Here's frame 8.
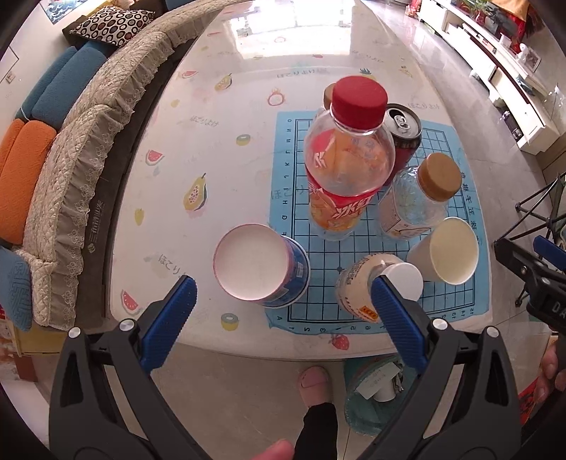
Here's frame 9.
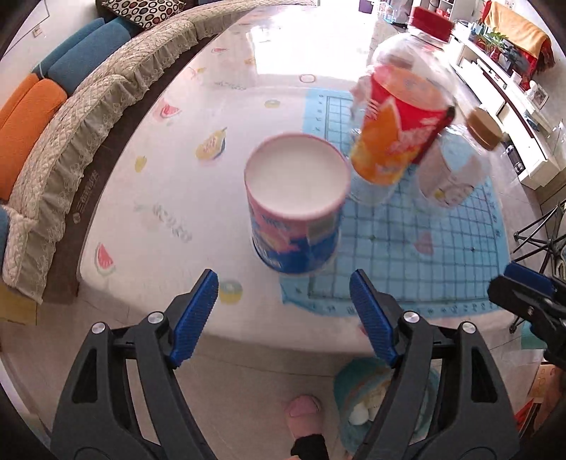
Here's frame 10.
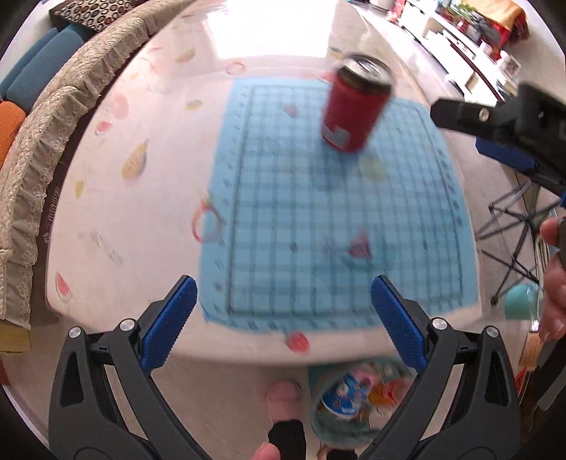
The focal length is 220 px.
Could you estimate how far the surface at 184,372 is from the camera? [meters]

That's 0.534 m.

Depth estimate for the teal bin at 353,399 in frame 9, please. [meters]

Depth: 0.311 m.

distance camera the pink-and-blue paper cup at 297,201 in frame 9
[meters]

0.124 m, roughly.

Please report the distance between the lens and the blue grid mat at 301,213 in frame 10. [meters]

Looks like 0.232 m.

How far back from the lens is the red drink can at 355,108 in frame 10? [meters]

Roughly 0.182 m from the viewpoint.

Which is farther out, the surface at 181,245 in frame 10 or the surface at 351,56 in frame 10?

I'd go with the surface at 181,245 in frame 10.

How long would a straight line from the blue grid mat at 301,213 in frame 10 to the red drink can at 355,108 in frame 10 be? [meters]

Around 0.122 m, point to point.

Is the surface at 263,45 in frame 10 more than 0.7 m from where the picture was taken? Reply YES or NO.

NO.

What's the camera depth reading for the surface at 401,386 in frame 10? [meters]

Somewhere near 0.303 m.

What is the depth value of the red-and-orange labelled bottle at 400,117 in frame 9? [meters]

Estimated at 0.124 m.

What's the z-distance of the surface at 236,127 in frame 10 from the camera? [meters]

The surface at 236,127 in frame 10 sits about 0.266 m away.

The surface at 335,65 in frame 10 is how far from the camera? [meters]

Roughly 0.326 m from the viewpoint.

